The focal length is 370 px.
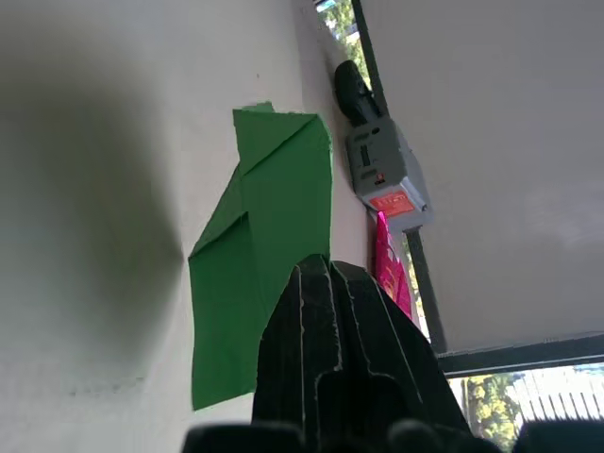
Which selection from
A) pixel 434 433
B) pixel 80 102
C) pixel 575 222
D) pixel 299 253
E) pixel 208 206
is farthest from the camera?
pixel 575 222

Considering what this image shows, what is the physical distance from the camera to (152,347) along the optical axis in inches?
5.58

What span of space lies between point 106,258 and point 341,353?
11.2cm

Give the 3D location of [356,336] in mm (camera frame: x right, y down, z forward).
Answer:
(9, 19, 63)

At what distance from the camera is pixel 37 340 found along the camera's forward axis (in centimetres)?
10.9

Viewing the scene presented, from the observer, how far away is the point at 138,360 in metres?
0.135

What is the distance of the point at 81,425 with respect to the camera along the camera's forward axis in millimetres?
113

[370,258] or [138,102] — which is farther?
[370,258]

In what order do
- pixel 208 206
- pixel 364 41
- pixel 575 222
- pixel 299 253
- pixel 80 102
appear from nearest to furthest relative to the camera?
pixel 299 253, pixel 80 102, pixel 208 206, pixel 575 222, pixel 364 41

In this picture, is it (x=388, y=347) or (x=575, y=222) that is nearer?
(x=388, y=347)

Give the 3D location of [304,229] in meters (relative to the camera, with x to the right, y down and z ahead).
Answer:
(0.000, 0.002, 0.106)

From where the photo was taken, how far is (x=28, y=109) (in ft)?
0.419

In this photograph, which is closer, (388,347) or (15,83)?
(388,347)

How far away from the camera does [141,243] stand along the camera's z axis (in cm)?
15.4

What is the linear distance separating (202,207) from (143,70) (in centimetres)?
7.5

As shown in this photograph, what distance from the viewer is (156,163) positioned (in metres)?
0.175

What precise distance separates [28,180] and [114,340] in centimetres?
6.1

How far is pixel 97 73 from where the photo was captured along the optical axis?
6.28 inches

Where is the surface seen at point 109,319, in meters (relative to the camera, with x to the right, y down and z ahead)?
(-0.069, 0.034, 0.131)

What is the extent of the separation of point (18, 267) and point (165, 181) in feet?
0.251

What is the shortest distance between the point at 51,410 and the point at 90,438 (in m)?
0.016

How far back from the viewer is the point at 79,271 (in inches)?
5.01

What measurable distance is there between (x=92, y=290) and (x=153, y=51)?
13.4cm
